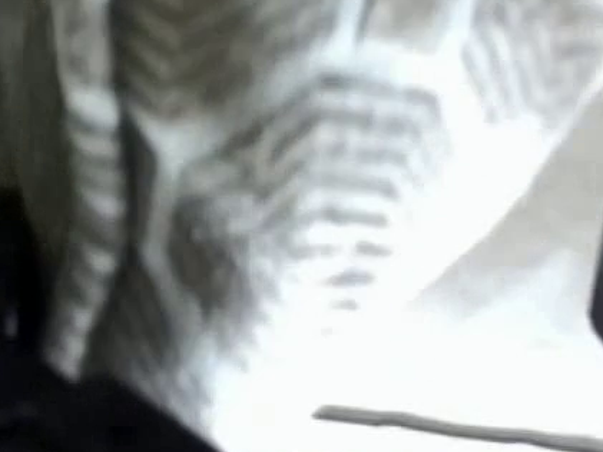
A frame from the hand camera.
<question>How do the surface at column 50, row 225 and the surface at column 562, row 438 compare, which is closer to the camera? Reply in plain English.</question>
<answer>The surface at column 50, row 225 is nearer the lens.</answer>
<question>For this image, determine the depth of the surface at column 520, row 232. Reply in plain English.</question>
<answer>About 21.2 inches from the camera.</answer>
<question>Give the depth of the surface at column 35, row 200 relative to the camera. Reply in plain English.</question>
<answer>The surface at column 35, row 200 sits about 5.3 inches away.</answer>
